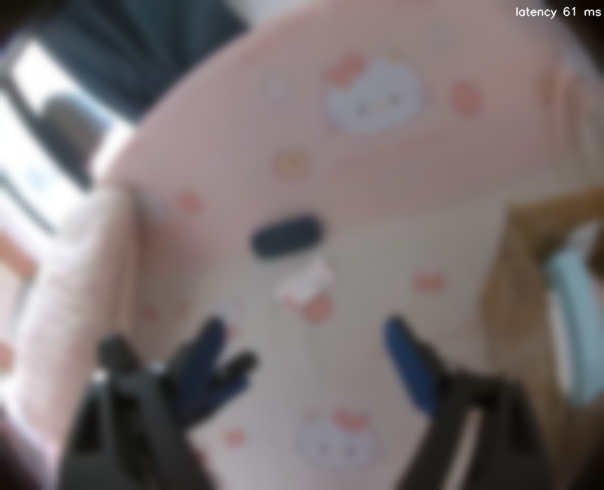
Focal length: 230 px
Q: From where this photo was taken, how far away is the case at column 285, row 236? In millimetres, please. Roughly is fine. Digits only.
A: 470
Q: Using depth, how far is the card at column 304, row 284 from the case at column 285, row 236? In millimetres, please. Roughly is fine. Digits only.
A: 107
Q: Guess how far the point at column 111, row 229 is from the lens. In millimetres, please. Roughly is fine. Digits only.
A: 403
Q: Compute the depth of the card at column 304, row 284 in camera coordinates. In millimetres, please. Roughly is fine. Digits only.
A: 428
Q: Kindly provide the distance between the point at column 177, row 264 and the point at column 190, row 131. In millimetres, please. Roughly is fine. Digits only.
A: 428
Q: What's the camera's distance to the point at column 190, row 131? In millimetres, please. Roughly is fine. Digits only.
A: 373
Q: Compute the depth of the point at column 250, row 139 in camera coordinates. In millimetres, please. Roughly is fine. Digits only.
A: 383
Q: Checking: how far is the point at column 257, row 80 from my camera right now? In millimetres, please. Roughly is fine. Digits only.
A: 301
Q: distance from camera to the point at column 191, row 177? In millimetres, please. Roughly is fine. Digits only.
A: 453
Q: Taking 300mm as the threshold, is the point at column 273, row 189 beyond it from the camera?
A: yes
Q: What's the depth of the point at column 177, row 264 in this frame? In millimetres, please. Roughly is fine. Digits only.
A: 651
